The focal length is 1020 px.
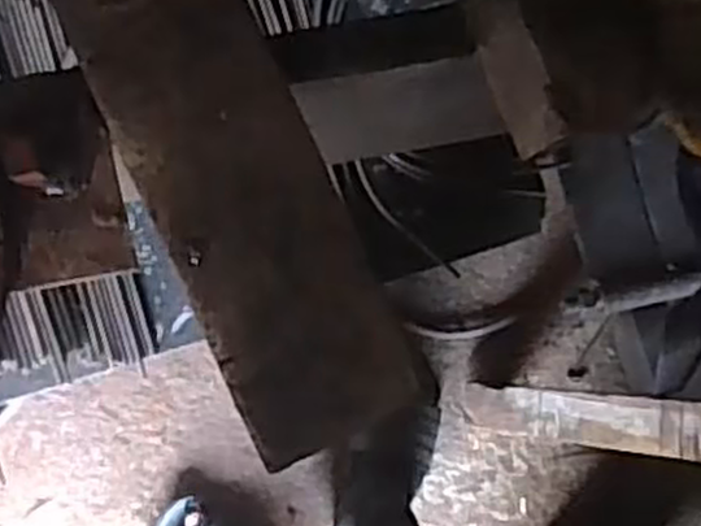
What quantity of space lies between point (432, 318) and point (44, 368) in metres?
0.59

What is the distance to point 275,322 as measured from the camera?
0.27 m

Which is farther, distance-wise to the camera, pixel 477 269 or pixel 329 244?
pixel 477 269

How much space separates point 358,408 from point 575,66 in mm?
111

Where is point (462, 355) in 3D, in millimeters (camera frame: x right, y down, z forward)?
(140, 114, 1281)

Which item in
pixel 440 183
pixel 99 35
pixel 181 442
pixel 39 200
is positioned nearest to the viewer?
pixel 99 35

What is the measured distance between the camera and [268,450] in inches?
10.63

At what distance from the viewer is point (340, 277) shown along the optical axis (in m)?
0.28

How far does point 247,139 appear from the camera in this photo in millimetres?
273

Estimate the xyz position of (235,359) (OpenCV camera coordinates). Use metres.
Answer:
(-0.030, 0.025, 0.270)

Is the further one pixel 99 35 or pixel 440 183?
pixel 440 183

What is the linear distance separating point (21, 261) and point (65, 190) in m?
0.03

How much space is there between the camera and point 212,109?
0.890 ft

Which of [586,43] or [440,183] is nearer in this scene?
[586,43]

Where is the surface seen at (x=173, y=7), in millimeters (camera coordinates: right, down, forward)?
(-48, -70, 274)

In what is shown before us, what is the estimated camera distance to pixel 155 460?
1.25 m

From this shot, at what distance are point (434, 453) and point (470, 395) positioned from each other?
0.283 ft

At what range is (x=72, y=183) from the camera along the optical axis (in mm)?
305

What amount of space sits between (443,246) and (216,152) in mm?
667

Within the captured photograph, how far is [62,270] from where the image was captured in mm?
303

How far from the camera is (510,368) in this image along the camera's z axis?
1299 mm

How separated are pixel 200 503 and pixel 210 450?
70mm

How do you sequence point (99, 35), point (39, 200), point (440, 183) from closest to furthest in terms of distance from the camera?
1. point (99, 35)
2. point (39, 200)
3. point (440, 183)
